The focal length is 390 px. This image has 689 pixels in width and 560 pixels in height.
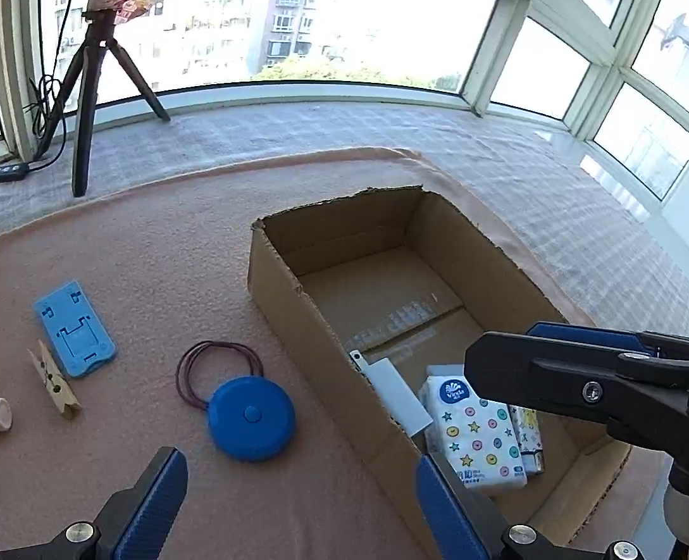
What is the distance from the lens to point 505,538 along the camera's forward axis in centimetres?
6.4

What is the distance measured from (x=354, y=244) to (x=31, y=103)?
0.40 meters

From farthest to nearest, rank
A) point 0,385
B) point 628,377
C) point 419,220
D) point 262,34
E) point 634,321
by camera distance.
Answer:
point 262,34 > point 634,321 > point 419,220 > point 0,385 > point 628,377

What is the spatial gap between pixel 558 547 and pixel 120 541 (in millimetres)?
92

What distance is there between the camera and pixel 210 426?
0.629 ft

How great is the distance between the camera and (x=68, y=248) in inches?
10.49

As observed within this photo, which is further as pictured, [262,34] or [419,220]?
[262,34]

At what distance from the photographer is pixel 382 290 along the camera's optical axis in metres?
0.31

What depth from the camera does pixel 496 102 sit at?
38.63 inches

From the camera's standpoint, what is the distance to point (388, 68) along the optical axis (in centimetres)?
69.9

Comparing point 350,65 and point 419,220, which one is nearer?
point 419,220

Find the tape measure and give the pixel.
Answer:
(252,426)

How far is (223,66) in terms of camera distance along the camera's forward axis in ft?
1.69

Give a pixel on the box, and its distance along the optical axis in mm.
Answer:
(281, 291), 223 mm

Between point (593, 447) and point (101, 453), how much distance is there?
1.124 ft

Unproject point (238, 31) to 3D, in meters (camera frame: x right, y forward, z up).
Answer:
(-0.143, 0.488, 0.384)

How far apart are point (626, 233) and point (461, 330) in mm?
651

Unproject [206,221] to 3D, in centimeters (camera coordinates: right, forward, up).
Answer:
(-11.9, 32.6, 5.5)

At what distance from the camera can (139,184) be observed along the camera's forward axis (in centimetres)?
34.9
